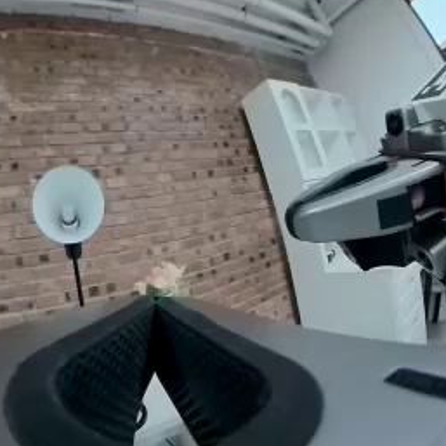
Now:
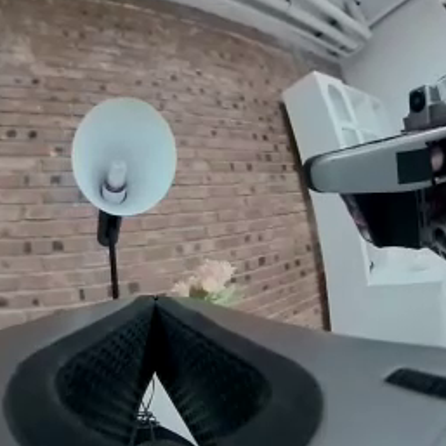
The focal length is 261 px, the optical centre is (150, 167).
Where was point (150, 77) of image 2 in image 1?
[114, 101]
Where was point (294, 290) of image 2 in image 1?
[260, 280]
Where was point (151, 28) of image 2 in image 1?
[114, 53]
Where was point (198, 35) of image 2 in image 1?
[160, 54]
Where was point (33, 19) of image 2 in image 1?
[6, 59]
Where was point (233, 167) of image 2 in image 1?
[195, 175]
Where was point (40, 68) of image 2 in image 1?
[16, 105]
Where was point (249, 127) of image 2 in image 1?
[210, 136]
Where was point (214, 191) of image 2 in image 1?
[178, 199]
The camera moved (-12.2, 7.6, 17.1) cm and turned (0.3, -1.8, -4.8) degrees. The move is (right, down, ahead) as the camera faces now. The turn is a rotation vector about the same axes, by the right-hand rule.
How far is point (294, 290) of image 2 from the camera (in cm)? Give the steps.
Match in image 1: (260, 280)
Lens distortion: too large to triangulate
Depth by eye ≈ 117.5 cm
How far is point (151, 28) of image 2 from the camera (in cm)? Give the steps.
Match in image 1: (114, 53)
Lens distortion: too large to triangulate
Depth by eye ≈ 137.6 cm
